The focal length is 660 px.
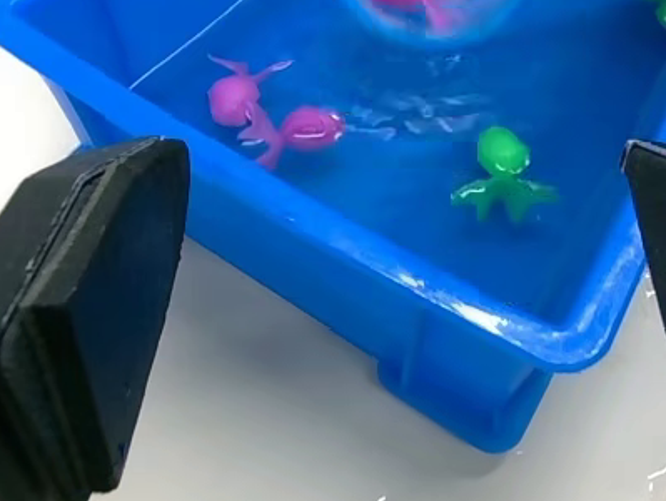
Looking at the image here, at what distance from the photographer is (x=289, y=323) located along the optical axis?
217mm

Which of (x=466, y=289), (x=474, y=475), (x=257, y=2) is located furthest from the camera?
(x=257, y=2)

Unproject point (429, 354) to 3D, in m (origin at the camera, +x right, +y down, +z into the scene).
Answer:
(0.026, 0.028, 0.178)

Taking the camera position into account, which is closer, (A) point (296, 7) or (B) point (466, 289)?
(B) point (466, 289)

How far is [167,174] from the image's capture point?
87mm

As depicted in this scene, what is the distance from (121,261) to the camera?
0.07m

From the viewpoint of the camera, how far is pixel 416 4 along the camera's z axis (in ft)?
0.85

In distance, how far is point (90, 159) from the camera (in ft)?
0.26

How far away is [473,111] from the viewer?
9.56 inches

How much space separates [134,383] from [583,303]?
0.318 ft

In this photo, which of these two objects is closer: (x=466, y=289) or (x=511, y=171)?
(x=466, y=289)

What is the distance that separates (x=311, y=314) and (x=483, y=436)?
0.06 metres

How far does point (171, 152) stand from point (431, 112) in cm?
16.9

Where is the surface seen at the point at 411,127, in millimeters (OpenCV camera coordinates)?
(29, -46, 240)

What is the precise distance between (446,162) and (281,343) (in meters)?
0.09

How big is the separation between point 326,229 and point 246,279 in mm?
81

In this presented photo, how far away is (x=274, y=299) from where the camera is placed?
21.9 cm

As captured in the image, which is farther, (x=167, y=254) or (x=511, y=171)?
(x=511, y=171)

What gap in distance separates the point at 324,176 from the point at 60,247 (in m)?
0.17

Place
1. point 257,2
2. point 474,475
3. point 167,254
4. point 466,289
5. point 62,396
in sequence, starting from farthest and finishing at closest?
point 257,2 > point 474,475 > point 466,289 > point 167,254 > point 62,396

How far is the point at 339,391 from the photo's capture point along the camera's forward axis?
0.21 metres

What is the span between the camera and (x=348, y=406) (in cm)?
20.6

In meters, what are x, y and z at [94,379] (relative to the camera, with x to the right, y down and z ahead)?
(-0.023, 0.012, 0.066)
